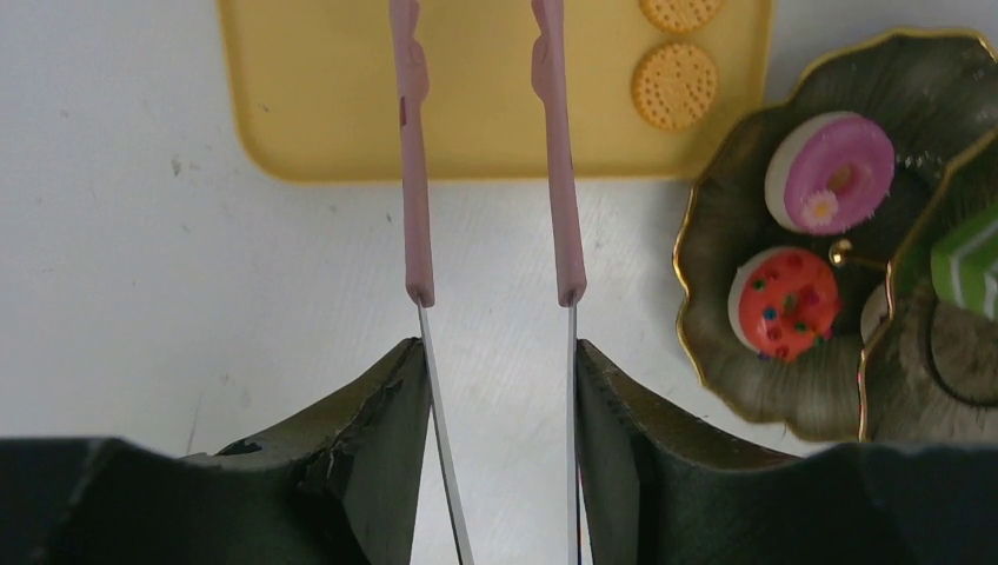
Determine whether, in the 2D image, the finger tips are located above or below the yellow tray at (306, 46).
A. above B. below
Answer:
B
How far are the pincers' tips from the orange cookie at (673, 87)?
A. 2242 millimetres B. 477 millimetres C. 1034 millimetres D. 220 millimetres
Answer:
D
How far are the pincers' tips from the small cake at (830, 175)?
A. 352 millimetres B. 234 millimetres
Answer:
B
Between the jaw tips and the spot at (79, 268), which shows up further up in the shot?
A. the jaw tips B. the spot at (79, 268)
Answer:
B
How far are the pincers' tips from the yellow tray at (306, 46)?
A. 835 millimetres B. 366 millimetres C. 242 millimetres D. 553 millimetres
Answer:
C
